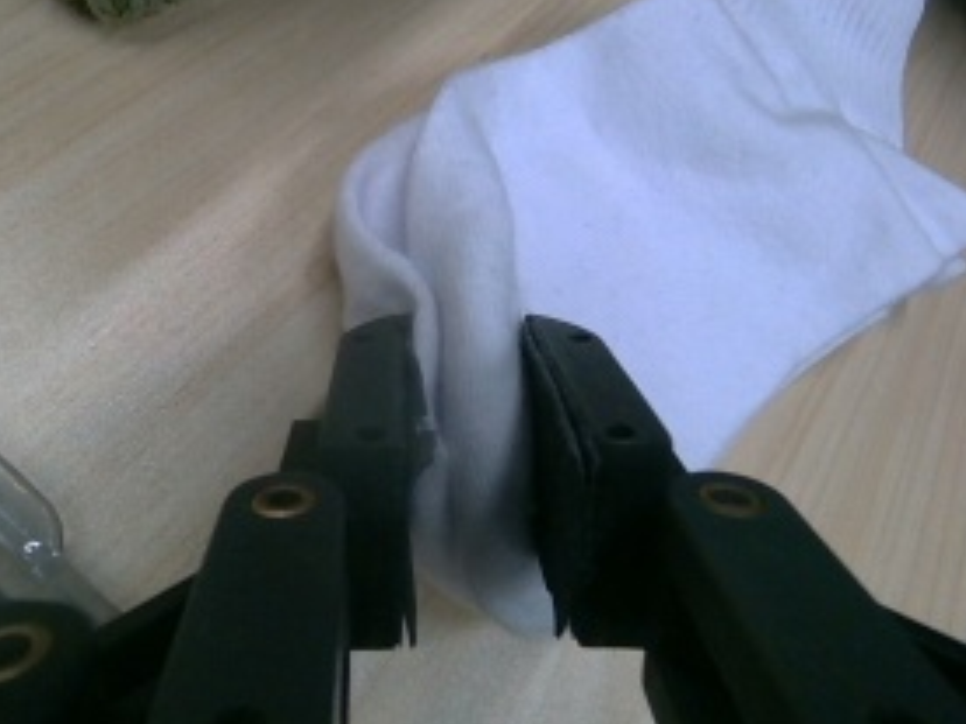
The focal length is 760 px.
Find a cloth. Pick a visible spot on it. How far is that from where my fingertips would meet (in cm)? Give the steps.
Where the fingertips would meet: at (458, 382), depth: about 11.4 cm
Cloth: at (652, 183), depth: about 15.6 cm
Forward = object depth - fingertip depth = 15.6 - 11.4 = 4.2 cm
Right of the fingertips: about 4.4 cm
Down from the fingertips: about -3.8 cm
Straight-line distance = sqrt(forward^2 + right^2 + down^2) = sqrt(4.2^2 + 4.4^2 + (-3.8)^2) = 7.2 cm
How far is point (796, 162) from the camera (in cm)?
17.9
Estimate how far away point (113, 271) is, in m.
0.105
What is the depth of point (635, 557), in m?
0.073
